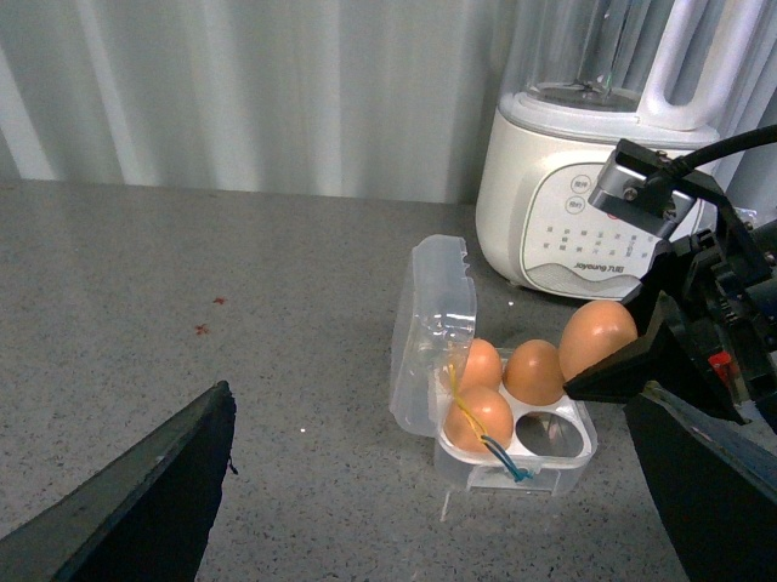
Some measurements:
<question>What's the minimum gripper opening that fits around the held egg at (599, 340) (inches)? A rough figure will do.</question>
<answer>about 2 in</answer>
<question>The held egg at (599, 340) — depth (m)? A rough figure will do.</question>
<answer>about 0.26 m</answer>
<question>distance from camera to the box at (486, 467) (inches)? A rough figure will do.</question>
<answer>about 11 in</answer>
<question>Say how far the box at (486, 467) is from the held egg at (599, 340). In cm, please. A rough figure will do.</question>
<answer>about 10 cm</answer>
